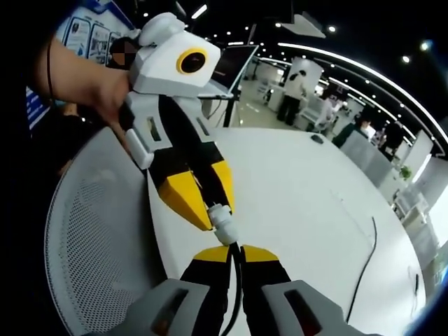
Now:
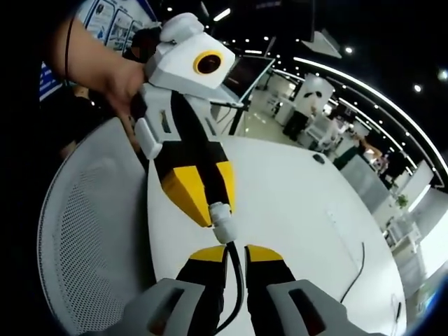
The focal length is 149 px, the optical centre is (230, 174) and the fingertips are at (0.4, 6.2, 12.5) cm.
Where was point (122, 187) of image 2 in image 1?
[123, 195]
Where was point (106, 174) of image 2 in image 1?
[104, 186]
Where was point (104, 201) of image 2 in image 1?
[106, 211]
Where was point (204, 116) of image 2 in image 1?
[194, 116]
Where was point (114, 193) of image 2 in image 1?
[115, 202]
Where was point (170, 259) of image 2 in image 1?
[179, 255]
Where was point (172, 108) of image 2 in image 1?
[160, 114]
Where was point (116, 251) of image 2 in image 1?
[125, 257]
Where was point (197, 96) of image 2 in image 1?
[185, 96]
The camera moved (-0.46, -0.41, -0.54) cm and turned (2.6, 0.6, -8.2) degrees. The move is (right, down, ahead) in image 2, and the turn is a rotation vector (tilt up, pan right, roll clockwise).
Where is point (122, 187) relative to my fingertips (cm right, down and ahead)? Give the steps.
Same point in image 1: (123, 195)
Lens distortion: too large to triangulate
Estimated depth ≈ 24.4 cm
Right of the camera ≈ -22.0 cm
Down from the camera ≈ 2.6 cm
From the fingertips = (right, down, depth) − fingertips = (-22.0, 2.6, 24.4) − (0.4, 6.2, 12.5) = (-22.4, -3.6, 11.9) cm
Would closing now pinch that exact spot? no
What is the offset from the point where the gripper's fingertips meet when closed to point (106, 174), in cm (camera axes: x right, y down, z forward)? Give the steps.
Same point in image 1: (104, 186)
Lens distortion: too large to triangulate
Estimated depth ≈ 19.9 cm
Right of the camera ≈ -22.7 cm
Down from the camera ≈ 0.1 cm
From the fingertips = (right, down, depth) − fingertips = (-22.7, 0.1, 19.9) − (0.4, 6.2, 12.5) = (-23.1, -6.1, 7.4) cm
Would closing now pinch that exact spot? no
